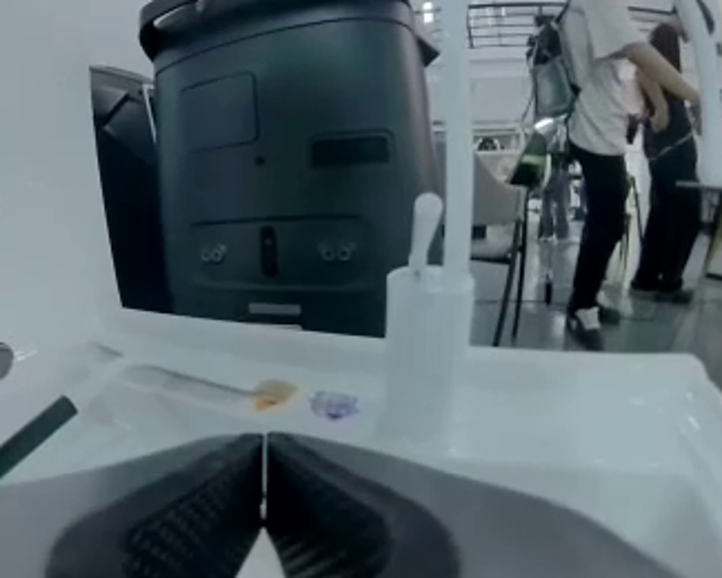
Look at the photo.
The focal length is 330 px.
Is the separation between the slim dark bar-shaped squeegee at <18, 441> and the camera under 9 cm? no
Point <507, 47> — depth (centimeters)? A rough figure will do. around 435 cm
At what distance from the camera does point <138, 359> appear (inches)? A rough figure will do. around 11 in
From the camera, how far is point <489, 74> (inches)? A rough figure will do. around 180 in
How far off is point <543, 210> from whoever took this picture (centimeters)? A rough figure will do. around 339 cm
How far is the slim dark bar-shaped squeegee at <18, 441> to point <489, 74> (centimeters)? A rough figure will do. around 596 cm
